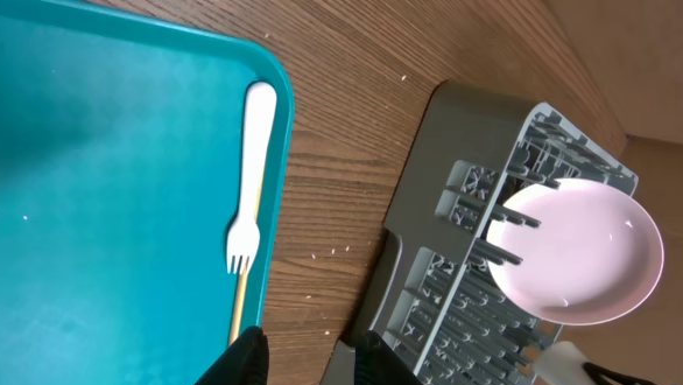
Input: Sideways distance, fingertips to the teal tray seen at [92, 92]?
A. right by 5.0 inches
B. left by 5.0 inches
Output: B
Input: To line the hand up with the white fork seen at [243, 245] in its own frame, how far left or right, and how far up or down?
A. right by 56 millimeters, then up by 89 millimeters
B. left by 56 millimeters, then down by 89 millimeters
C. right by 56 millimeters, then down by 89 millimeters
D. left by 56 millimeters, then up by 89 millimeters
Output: B
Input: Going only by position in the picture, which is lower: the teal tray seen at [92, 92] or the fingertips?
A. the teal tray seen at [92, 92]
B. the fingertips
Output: B
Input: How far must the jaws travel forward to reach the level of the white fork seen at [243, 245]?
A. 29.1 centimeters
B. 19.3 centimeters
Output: B
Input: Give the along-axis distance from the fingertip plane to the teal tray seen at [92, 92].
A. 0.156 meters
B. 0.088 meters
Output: A
